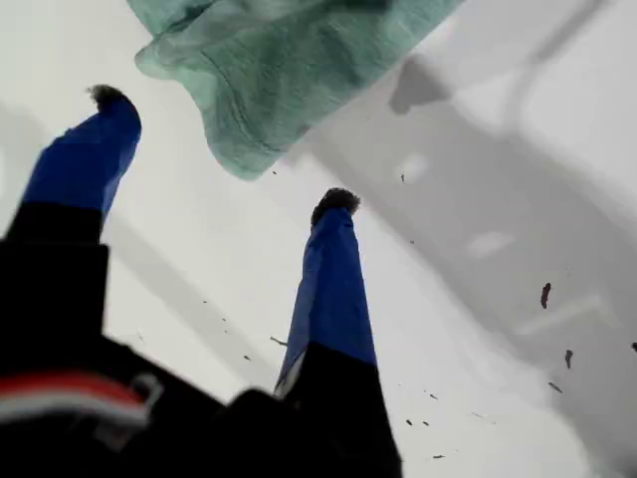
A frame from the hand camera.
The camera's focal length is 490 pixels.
From the point at (544, 71), how far is the point at (517, 413)?
[A] 3.1cm
[B] 15.5cm
[C] 9.1cm
[D] 5.4cm
Answer: B
Estimate how far from the lens the point at (544, 71) is.
[A] 30.0cm
[B] 20.1cm
[C] 13.5cm
Answer: C
how far away is the point at (473, 394) from the camera in this shot
[A] 70.0cm
[B] 12.8cm
[C] 39.7cm
[D] 22.6cm
Answer: D
